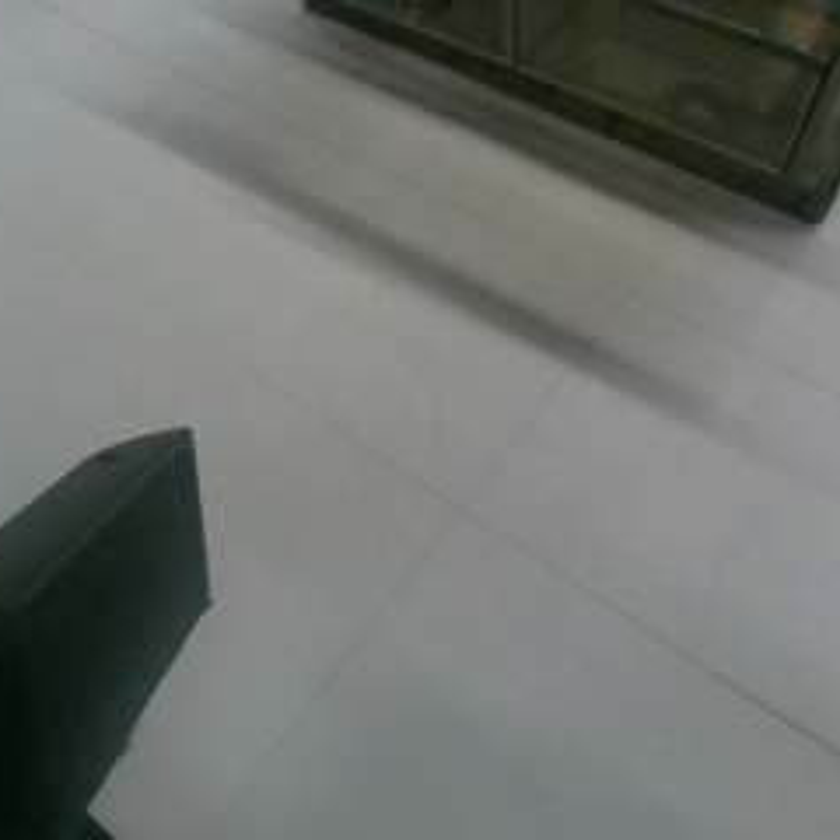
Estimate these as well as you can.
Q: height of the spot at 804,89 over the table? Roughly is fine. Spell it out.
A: five centimetres
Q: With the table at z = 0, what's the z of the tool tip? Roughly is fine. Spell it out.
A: nine centimetres
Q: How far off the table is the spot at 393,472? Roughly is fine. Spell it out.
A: zero centimetres
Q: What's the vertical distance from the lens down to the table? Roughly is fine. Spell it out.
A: nineteen centimetres
